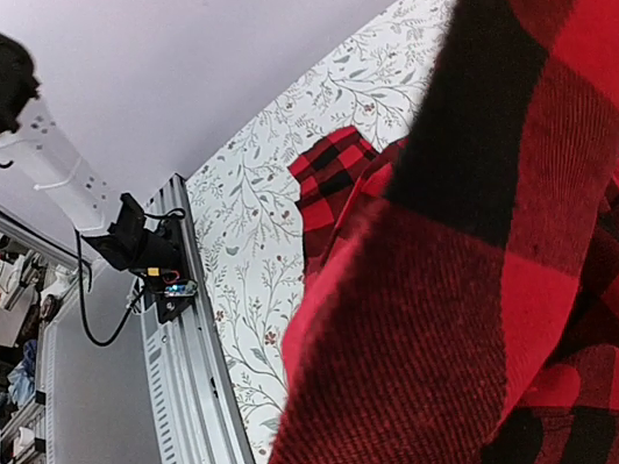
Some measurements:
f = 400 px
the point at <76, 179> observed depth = 392 mm
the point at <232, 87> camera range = 664 mm
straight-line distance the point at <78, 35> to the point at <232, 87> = 285 mm
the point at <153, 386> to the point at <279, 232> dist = 272 mm
